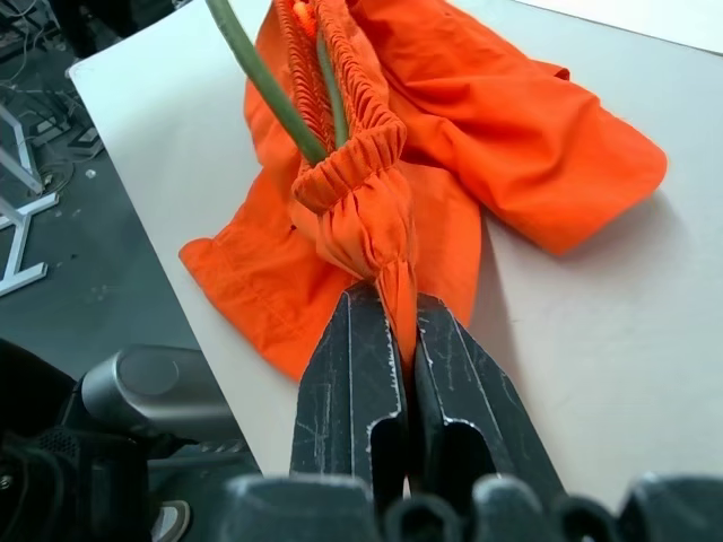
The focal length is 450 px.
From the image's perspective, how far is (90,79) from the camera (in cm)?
57.7

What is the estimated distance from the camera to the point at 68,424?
398 millimetres

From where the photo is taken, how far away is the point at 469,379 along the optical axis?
0.064m

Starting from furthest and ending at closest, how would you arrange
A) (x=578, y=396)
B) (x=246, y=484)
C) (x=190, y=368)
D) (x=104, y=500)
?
1. (x=190, y=368)
2. (x=104, y=500)
3. (x=578, y=396)
4. (x=246, y=484)

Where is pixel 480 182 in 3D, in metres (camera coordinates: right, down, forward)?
(0.066, -0.046, 0.234)

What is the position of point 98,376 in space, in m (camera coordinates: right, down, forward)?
(-0.244, 0.101, 0.419)

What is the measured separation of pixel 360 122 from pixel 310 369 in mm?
65

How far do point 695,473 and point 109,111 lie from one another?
604 millimetres

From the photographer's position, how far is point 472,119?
249 mm

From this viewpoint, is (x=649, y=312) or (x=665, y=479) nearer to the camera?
(x=665, y=479)

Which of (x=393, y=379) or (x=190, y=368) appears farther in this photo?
(x=190, y=368)

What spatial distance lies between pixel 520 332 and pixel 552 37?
0.267m

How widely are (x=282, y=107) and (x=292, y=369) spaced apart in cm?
14.3

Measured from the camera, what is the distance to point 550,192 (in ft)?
0.720

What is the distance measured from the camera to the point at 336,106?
0.120m

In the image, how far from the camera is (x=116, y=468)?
366 mm

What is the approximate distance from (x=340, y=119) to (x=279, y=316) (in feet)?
0.435

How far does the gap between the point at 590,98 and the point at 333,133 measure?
184 millimetres

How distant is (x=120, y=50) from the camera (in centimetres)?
59.8

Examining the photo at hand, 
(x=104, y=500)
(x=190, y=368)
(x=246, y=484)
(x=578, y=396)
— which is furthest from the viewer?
(x=190, y=368)

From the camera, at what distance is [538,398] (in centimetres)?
19.9

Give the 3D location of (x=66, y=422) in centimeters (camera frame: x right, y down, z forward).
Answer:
(-26.3, 13.9, 39.9)
